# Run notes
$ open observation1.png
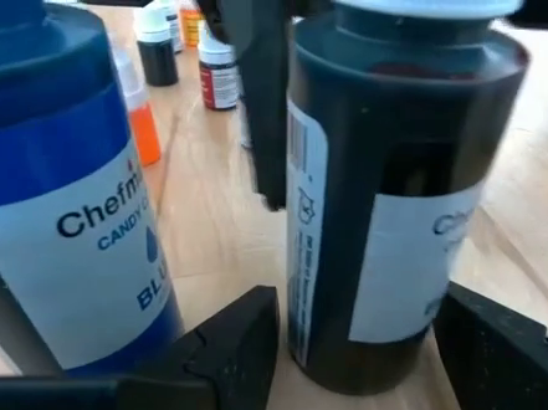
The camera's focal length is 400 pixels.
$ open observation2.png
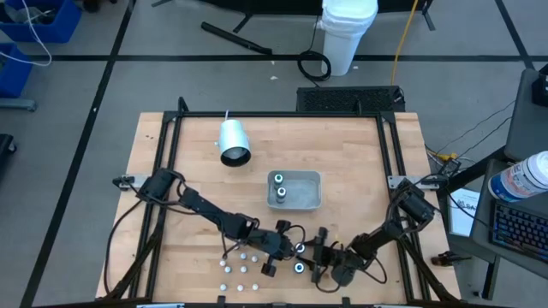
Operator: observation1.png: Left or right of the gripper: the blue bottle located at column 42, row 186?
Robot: left
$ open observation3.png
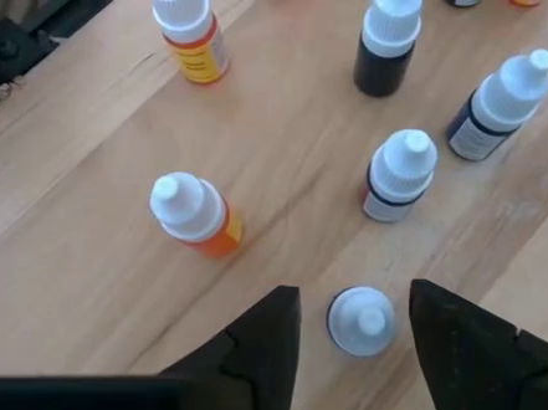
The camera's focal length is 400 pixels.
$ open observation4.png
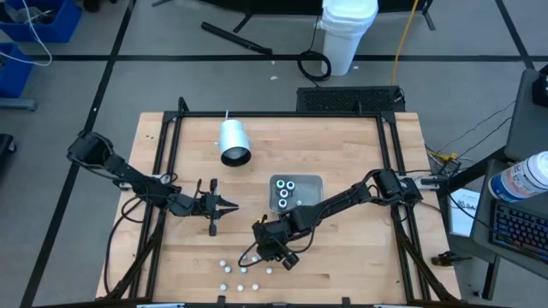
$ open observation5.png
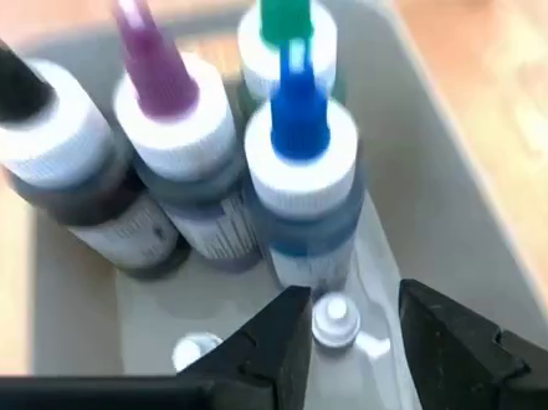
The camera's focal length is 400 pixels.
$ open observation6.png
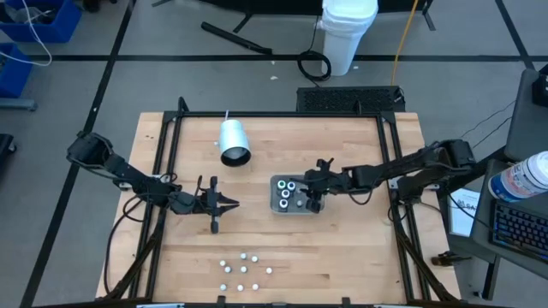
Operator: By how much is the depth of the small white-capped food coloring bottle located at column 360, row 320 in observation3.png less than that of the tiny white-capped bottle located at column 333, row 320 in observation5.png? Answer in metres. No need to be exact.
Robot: 0.04
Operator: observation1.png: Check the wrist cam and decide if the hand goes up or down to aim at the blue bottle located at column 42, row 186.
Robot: up
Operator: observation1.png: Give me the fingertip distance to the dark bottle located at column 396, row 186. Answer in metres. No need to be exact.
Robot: 0.06
